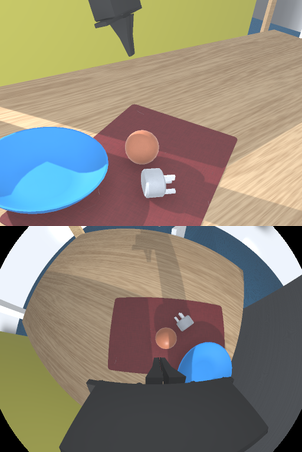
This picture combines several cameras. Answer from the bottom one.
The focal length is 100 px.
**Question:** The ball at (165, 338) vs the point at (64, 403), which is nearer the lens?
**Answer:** ball at (165, 338)

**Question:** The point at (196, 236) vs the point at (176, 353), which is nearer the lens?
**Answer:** point at (176, 353)

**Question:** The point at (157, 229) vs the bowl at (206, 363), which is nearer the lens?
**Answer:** bowl at (206, 363)

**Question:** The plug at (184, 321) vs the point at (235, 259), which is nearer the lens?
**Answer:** plug at (184, 321)

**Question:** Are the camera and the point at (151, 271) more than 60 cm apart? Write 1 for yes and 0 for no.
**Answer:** 0

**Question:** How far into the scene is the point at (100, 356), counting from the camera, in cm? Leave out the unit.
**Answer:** 30.2

